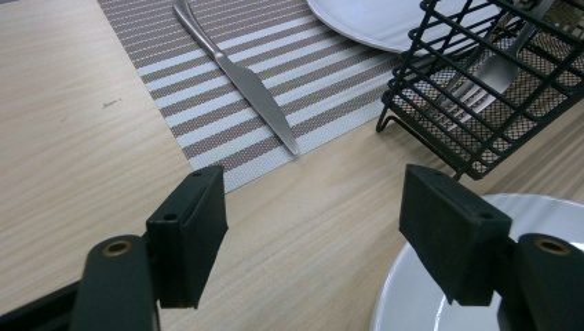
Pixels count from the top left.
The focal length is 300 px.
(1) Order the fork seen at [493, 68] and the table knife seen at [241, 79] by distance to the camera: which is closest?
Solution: fork
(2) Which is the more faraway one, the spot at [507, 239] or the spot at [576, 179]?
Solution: spot at [576, 179]
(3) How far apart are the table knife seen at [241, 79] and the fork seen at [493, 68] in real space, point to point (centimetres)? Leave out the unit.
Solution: 17.8
